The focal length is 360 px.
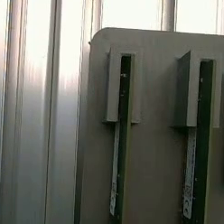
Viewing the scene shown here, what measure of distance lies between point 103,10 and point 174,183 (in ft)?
0.326

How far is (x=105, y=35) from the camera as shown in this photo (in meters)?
0.187

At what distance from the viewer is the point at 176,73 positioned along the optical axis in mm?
186

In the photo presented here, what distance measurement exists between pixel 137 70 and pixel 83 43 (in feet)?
0.138

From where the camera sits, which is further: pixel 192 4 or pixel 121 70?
pixel 192 4

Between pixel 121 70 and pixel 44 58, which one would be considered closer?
pixel 121 70

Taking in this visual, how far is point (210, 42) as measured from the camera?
0.620ft

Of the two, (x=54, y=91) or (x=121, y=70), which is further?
(x=54, y=91)

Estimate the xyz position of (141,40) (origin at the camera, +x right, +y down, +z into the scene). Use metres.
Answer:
(0.015, -0.037, 0.187)

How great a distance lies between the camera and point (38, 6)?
0.628 feet

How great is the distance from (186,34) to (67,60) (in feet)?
0.209

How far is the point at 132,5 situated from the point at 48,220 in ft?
0.404

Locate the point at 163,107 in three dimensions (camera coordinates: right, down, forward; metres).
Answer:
(0.026, -0.002, 0.185)

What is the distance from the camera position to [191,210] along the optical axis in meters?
0.170

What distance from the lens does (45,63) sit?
0.622 feet

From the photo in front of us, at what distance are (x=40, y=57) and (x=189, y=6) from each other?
8.5 centimetres

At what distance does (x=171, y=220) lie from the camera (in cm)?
18.2

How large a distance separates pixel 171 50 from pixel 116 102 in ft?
0.151

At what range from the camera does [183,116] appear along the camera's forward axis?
170 millimetres

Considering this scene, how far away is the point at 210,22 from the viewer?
0.646ft

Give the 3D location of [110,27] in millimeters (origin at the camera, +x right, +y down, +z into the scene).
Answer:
(-1, -44, 190)
